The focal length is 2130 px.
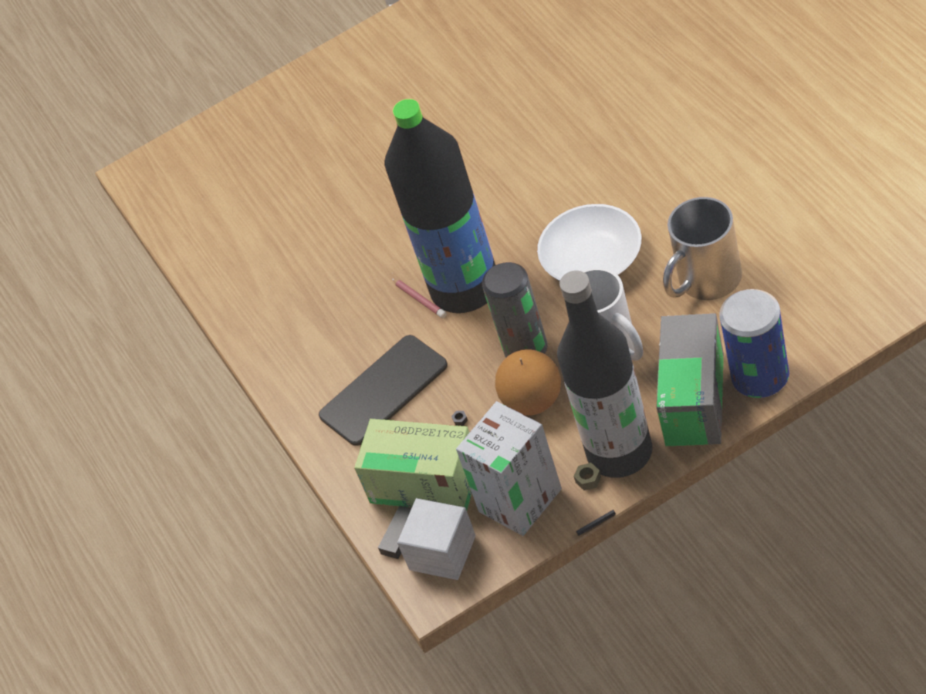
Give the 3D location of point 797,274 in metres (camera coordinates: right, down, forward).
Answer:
(0.393, -0.085, 2.496)

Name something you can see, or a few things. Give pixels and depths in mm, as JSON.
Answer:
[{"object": "bottle", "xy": [438, 210], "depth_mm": 2424}]

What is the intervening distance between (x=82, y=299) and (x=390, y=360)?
1577mm

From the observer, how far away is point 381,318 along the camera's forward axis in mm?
2590

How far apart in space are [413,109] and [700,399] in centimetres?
45.1

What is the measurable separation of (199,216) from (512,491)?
0.698 meters

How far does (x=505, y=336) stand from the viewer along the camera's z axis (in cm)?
245.7

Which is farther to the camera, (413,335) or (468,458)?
(413,335)

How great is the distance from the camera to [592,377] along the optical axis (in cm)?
222.9

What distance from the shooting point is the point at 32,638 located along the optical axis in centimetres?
352.5

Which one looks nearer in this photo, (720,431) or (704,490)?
(720,431)

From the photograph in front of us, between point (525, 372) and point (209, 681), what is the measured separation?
1.216 meters

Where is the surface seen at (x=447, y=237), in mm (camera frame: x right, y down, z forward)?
(-18, -126, 2461)

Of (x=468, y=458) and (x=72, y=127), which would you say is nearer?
(x=468, y=458)

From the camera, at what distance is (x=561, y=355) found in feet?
7.362

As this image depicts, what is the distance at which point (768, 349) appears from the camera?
2.329m

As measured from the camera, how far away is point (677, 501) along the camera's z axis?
3.423m

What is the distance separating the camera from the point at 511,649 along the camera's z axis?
3319 mm
